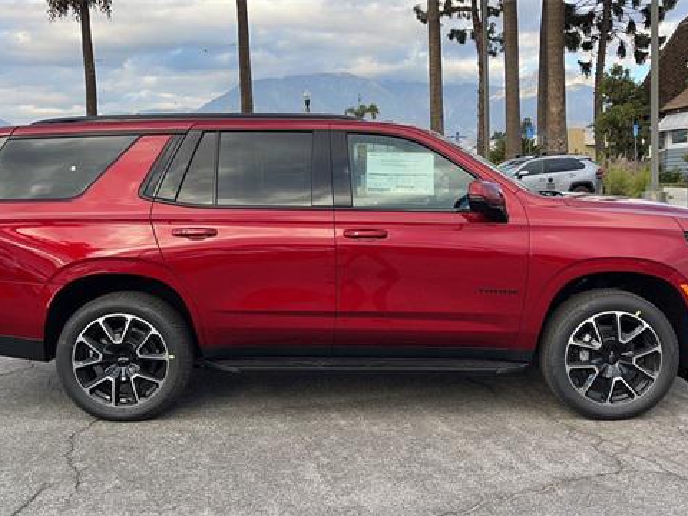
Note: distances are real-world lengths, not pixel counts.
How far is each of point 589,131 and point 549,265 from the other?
77615mm

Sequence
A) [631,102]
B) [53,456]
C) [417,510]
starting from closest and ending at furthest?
[417,510], [53,456], [631,102]

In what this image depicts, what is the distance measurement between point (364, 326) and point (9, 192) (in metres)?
2.30

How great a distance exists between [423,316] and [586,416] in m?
1.17

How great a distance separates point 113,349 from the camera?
4429 millimetres

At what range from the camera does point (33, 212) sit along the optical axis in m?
4.38

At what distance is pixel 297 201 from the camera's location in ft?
14.4

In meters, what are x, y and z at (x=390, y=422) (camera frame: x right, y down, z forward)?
(0.28, 0.99, 4.45)

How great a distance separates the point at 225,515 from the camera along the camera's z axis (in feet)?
10.8

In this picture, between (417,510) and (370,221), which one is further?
(370,221)

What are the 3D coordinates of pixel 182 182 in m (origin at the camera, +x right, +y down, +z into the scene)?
(-0.97, -0.45, 4.44)

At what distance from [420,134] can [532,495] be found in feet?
7.17

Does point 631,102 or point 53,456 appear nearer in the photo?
point 53,456

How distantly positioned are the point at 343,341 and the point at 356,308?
24cm

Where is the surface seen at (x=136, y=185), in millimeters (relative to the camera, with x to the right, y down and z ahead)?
(-1247, -436, 4427)

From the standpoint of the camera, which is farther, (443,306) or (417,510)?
(443,306)

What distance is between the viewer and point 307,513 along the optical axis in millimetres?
3295

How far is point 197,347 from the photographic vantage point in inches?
184

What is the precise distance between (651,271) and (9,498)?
361cm

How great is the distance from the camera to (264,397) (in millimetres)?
4955

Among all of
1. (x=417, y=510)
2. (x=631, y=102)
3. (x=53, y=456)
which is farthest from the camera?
(x=631, y=102)

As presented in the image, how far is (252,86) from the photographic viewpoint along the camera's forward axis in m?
21.5

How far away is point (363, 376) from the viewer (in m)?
5.44
